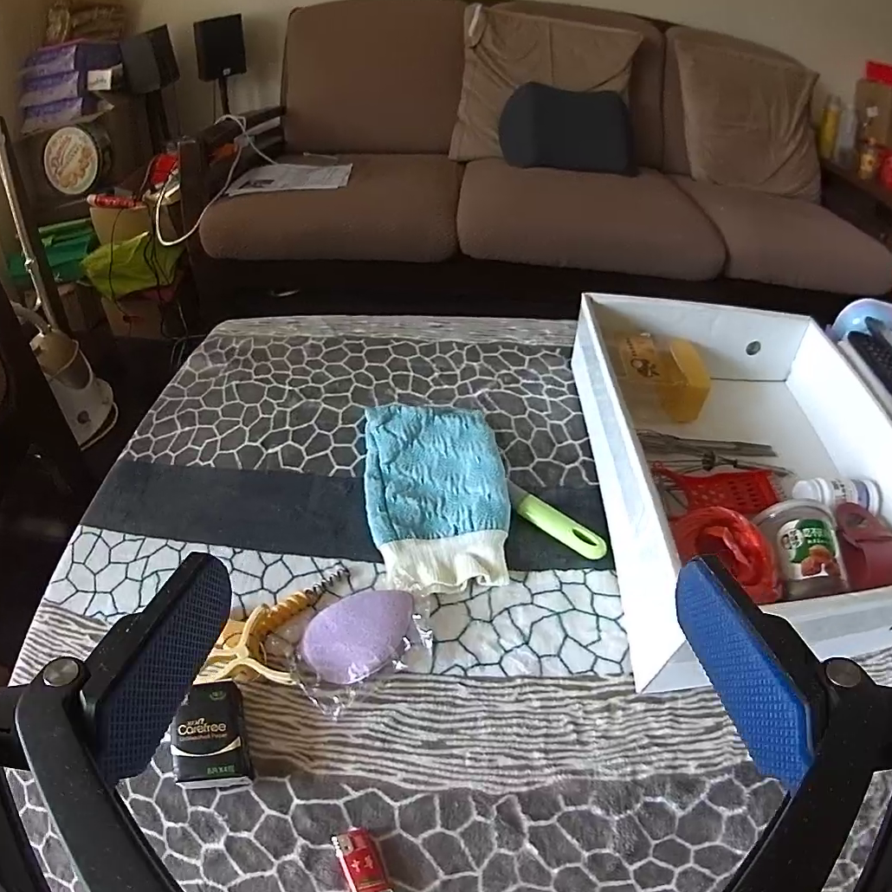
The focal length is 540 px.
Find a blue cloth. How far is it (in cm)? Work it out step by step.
Location: (435, 469)
Opposite edges: (365, 479), (501, 461)
Apparent size = sqrt((501 - 365)^2 + (479 - 461)^2) = 137 px
Actual size: about 12.4 cm
Depth = focal length * actual size / apparent size = 540 * 12.4 / 137 = 48.9 cm
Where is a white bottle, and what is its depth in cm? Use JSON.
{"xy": [857, 494], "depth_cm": 40.3}
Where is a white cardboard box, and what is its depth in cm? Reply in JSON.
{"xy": [785, 388], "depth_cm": 60.1}
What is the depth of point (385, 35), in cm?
130.2
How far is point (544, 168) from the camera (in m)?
1.290
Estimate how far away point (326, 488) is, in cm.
48.0
